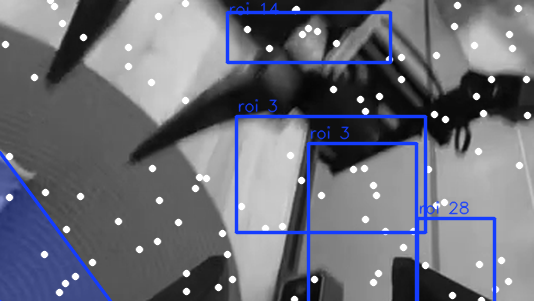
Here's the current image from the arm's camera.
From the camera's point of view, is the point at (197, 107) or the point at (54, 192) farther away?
the point at (54, 192)
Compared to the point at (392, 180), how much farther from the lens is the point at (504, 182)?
105.8 cm
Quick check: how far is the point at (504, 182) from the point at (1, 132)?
368.5 cm
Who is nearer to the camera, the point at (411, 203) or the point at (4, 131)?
the point at (4, 131)
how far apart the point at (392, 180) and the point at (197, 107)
224.1 cm
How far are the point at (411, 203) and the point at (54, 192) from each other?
228.4 cm
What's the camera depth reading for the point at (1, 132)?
27.6 cm
